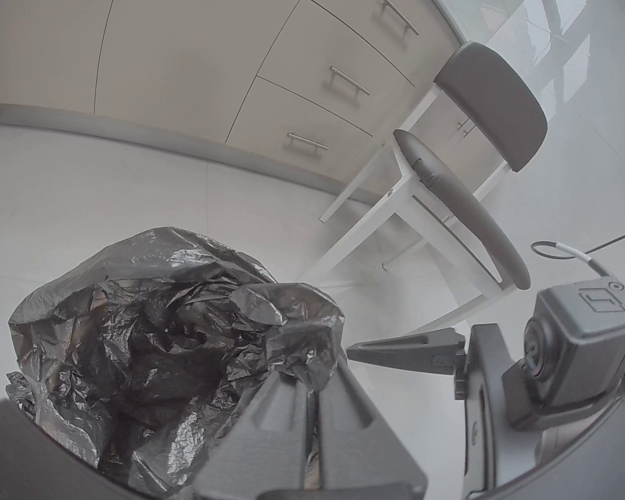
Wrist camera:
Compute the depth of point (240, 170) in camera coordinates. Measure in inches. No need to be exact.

29 in

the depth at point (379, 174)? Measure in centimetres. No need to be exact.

91 cm

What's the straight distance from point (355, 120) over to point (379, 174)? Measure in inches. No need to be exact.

13 in

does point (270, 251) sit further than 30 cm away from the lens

yes

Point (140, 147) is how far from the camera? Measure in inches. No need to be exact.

21 in

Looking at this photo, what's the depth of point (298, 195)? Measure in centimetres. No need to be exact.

85 cm

